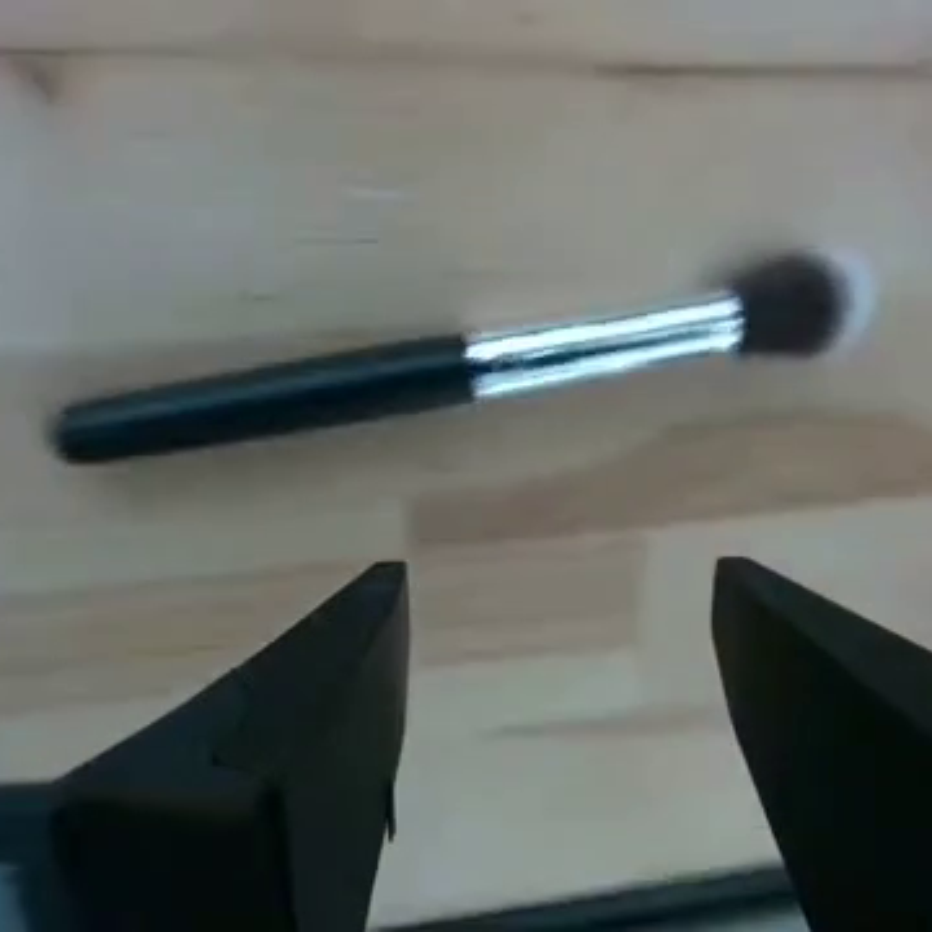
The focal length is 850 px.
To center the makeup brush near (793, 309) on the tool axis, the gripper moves 0.04 m right and 0.03 m up.
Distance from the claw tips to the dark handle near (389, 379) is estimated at 0.06 m.
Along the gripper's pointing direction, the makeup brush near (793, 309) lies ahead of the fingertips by 0.06 m.
